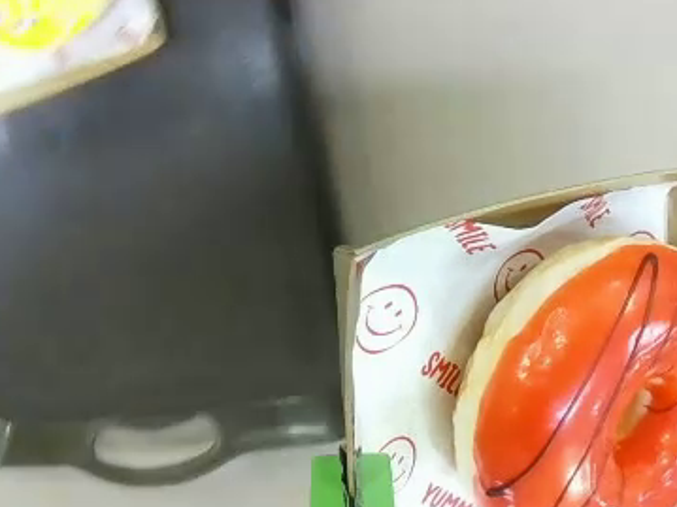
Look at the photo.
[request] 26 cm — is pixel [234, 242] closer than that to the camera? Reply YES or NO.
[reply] NO.
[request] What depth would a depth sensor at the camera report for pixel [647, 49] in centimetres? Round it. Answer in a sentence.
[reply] Pixel [647, 49] sits about 32 cm away.
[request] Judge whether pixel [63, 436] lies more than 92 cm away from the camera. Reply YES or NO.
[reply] NO.
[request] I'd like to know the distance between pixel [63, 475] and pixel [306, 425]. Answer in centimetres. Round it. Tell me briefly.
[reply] Straight line: 19 cm.
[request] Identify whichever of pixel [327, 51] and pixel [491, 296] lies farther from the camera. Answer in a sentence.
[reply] That's pixel [327, 51].
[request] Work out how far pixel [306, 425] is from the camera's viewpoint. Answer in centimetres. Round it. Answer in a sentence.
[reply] I'd say 39 cm.
